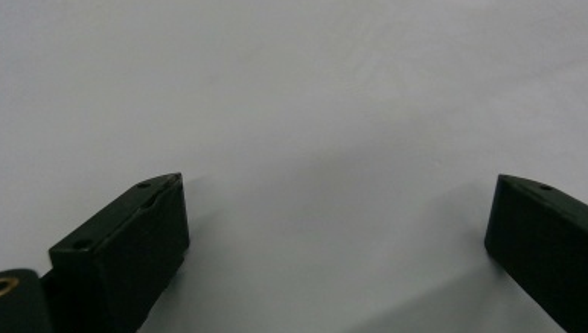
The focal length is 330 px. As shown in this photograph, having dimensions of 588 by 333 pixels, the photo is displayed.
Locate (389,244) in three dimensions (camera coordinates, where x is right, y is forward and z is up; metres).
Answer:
(0.029, 0.101, -0.024)

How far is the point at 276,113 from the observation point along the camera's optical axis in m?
0.125

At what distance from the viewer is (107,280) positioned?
0.196 feet

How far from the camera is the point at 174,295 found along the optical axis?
9.7cm

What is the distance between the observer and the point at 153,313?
95 mm

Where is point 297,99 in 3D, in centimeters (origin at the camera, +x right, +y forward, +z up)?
(0.2, 12.7, 2.6)

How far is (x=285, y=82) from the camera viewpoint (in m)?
0.131

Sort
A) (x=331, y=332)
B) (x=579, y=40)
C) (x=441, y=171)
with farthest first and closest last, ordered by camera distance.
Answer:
(x=579, y=40)
(x=441, y=171)
(x=331, y=332)

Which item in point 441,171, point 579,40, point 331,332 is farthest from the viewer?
point 579,40

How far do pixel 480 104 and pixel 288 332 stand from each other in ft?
0.345

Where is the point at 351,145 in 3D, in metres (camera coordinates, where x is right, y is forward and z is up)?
(0.020, 0.117, 0.008)

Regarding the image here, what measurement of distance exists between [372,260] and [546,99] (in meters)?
0.093

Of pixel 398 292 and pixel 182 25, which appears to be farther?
pixel 182 25

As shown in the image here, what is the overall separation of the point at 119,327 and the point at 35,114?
0.352 feet

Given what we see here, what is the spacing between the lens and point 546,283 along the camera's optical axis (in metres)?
0.069

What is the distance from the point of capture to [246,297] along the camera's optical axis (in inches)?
3.76

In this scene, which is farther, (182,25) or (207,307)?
(182,25)

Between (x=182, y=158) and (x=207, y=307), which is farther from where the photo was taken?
(x=182, y=158)

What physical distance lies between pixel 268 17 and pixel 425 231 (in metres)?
0.113

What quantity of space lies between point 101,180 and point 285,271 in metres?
0.071

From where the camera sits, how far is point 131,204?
0.073m

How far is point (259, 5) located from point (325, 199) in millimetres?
100

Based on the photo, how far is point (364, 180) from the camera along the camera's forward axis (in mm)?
111
